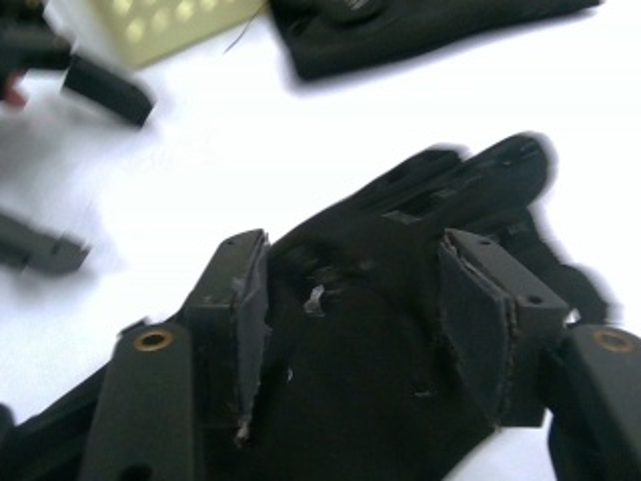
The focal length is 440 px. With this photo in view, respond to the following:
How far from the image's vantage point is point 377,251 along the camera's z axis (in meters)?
0.165

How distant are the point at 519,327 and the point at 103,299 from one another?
158mm

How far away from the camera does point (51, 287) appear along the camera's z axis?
0.178 m

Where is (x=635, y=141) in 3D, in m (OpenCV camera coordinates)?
(0.142, -0.045, 0.195)

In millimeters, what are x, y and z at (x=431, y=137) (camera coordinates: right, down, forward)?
(53, -49, 206)

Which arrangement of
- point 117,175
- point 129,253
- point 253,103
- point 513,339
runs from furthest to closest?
point 253,103 → point 117,175 → point 129,253 → point 513,339

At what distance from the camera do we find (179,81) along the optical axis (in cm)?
24.4

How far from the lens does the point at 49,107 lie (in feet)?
0.783

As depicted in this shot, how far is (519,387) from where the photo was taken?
0.073 meters

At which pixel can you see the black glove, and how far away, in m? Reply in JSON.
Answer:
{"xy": [395, 401], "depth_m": 0.130}

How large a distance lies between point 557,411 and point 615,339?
1.4 cm

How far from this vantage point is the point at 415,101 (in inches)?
8.67

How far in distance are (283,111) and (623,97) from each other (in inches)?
6.57

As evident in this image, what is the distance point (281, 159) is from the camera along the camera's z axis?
8.12 inches

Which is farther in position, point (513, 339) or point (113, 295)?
point (113, 295)

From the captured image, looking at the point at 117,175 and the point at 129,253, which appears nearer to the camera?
the point at 129,253

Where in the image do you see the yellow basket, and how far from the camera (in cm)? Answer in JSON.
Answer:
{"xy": [165, 27], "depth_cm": 24.5}

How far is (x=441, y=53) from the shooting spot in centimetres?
23.9

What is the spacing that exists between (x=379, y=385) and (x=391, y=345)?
15 millimetres
